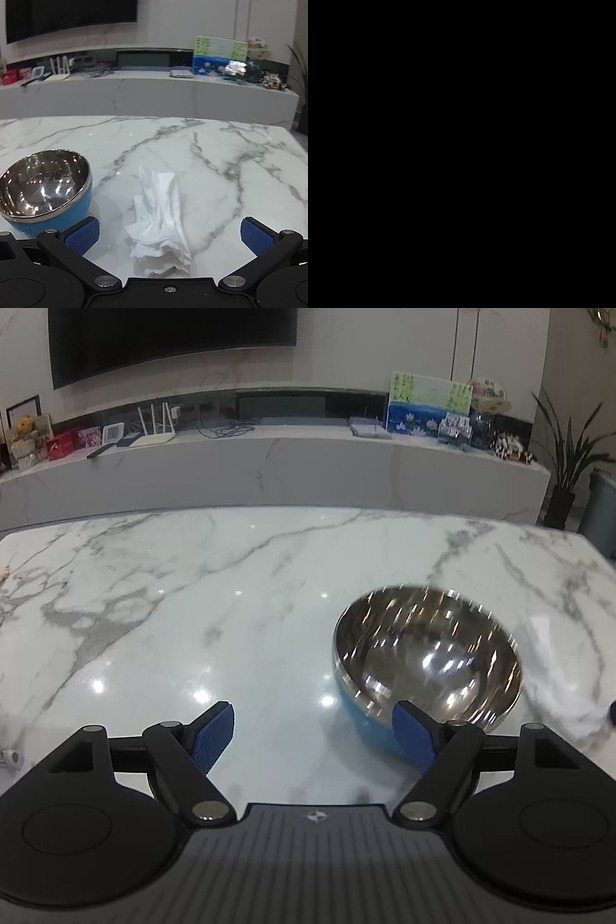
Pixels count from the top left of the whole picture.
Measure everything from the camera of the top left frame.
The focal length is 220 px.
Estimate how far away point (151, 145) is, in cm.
42.8
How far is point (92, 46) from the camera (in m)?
1.433
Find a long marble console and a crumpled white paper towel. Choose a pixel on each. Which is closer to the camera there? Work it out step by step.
Long marble console: at (125, 98), depth ≈ 142.3 cm
Crumpled white paper towel: at (162, 218), depth ≈ 25.7 cm
Depths: 25.7 < 142.3
Closer: crumpled white paper towel
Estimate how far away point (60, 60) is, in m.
1.451
